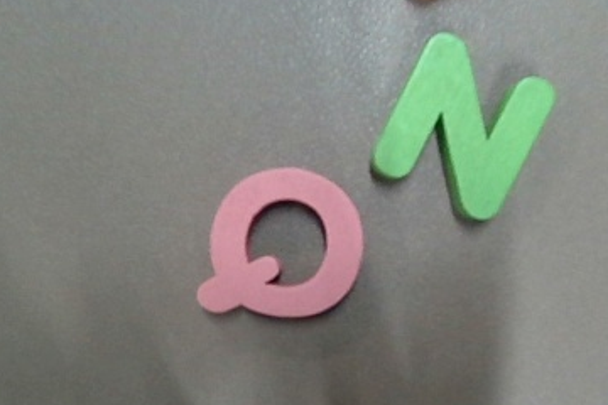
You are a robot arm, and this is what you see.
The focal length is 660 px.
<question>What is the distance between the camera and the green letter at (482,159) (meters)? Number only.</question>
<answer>0.138</answer>
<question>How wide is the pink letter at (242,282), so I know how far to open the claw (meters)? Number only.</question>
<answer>0.032</answer>
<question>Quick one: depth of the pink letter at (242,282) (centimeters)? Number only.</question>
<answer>14.1</answer>
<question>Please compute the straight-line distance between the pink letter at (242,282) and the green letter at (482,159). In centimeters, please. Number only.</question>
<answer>5.7</answer>
